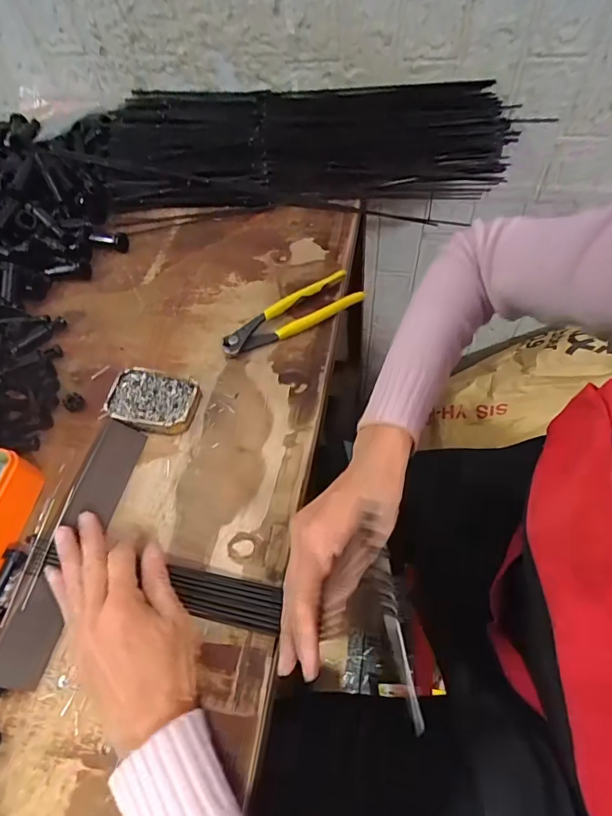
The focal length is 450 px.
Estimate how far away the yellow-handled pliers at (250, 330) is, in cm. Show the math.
Opposite edges: (229, 357), (361, 291)
Physical span parallel to the image plane ≈ 16.4 cm
Span in pixels = √((361 − 229)² + (357 − 291)²) = 148 px
Depth = focal length × physical span ÷ span in pixels = 450 × 16.4 ÷ 148 = 49.9 cm
